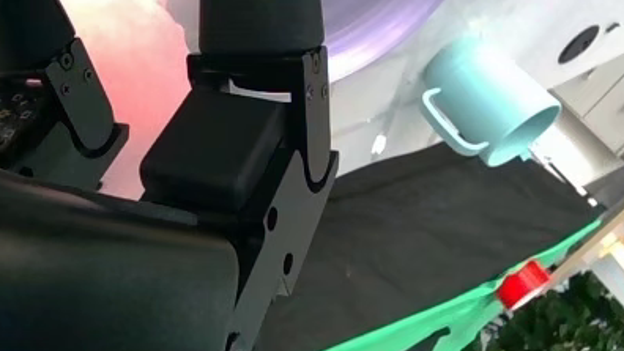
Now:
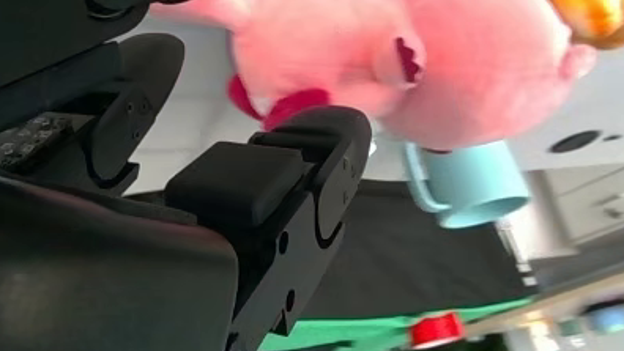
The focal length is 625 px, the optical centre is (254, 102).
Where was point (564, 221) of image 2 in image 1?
[601, 135]
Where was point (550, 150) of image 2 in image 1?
[561, 60]
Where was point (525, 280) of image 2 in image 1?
[589, 202]
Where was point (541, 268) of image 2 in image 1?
[597, 190]
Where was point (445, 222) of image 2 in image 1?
[488, 161]
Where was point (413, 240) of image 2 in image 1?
[465, 204]
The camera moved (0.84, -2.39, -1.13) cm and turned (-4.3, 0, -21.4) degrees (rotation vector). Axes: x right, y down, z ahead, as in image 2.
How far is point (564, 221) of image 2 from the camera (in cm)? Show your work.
In image 1: (601, 135)
Lens distortion: small
With the camera's turn undone = (601, 135) rotated by (4.3, 0, 21.4) degrees = (571, 212)
Parallax in y = 212 - 221 = -9 px, too small to triangulate
Depth ≈ 208.9 cm
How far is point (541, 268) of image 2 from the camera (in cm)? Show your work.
In image 1: (597, 190)
Lens distortion: small
With the camera's turn undone = (597, 190) rotated by (4.3, 0, 21.4) degrees = (546, 261)
Parallax in y = 261 - 268 = -7 px, too small to triangulate
Depth ≈ 210.8 cm
